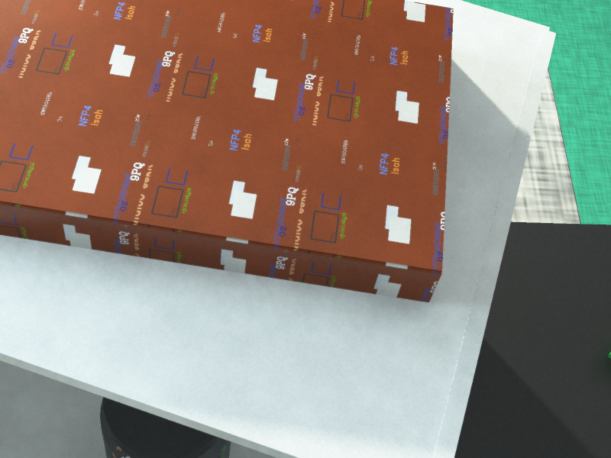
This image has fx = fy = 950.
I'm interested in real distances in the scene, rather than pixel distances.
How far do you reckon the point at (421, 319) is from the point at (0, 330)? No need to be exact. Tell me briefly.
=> Just about 0.17 meters.
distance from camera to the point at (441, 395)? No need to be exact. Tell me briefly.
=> 0.37 meters from the camera.
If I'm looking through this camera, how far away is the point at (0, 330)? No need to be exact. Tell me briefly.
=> The point at (0, 330) sits about 0.37 meters away.
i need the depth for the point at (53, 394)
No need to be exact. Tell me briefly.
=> The point at (53, 394) sits about 0.63 meters away.
